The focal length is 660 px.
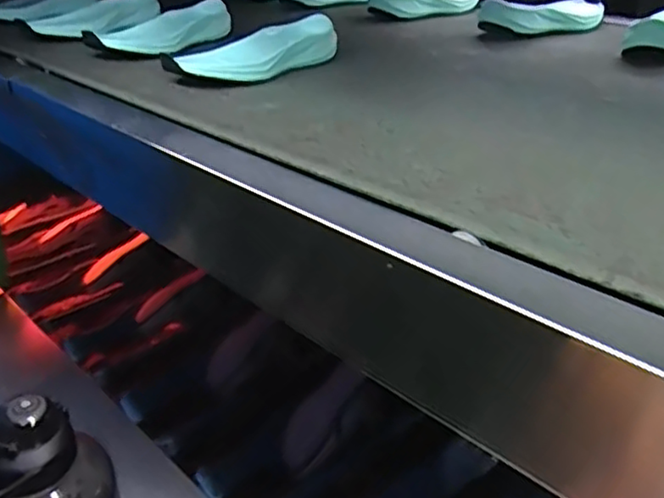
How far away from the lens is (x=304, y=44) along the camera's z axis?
750 mm

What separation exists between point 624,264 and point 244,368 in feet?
2.284

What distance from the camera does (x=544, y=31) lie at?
35.39 inches

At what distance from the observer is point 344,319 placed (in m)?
0.645

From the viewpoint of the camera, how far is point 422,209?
0.421 m

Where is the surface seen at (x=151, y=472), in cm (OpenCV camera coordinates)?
(-20.9, 25.8, 77.0)

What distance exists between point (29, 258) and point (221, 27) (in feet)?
2.288

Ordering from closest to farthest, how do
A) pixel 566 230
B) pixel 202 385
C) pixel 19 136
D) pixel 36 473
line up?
pixel 566 230
pixel 36 473
pixel 19 136
pixel 202 385

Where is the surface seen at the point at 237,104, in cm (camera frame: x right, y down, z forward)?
(-9.1, -13.8, 63.1)

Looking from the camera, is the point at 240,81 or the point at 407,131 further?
the point at 240,81

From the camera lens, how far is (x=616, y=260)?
1.175 ft

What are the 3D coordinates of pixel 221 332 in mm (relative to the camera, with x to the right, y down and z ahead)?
(-175, 133, 1054)

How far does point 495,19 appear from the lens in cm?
88.6

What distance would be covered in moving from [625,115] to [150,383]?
750 millimetres

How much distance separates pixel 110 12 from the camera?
956 mm

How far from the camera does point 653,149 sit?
1.663 feet

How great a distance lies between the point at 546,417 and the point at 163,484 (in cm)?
42.8

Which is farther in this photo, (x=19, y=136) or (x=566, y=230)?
(x=19, y=136)

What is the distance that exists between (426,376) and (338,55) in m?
0.389

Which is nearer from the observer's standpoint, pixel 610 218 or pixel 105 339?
pixel 610 218

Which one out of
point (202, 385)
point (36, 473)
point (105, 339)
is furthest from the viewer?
point (105, 339)

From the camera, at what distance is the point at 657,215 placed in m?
0.405

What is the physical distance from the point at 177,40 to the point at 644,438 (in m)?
0.690
